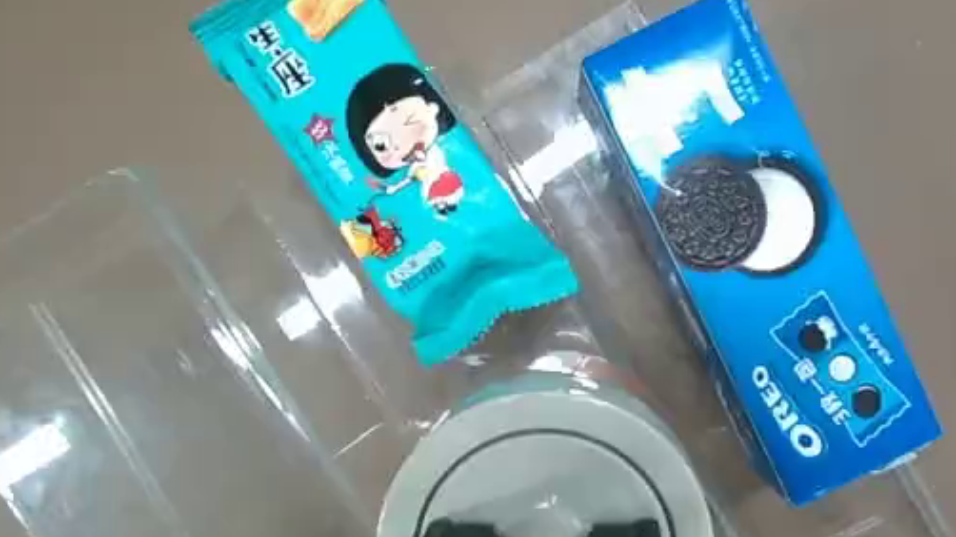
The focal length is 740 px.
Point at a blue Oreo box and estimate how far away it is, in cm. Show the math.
Position in the image: (734, 202)
Edge pixels: (652, 25), (861, 475)
Size in the image = √((861 - 652)² + (475 - 25)²) = 496 px
True size ≈ 17.4 cm
Depth = focal length × true size / size in the image = 740 × 17.4 / 496 = 26.0 cm
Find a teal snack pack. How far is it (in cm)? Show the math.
Position in the image: (311, 42)
Edge pixels: (319, 199), (452, 111)
Size in the image = √((452 - 319)² + (199 - 111)²) = 159 px
True size ≈ 4.6 cm
Depth = focal length × true size / size in the image = 740 × 4.6 / 159 = 21.4 cm
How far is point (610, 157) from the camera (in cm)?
28.4
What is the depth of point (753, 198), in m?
0.25
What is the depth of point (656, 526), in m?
0.15
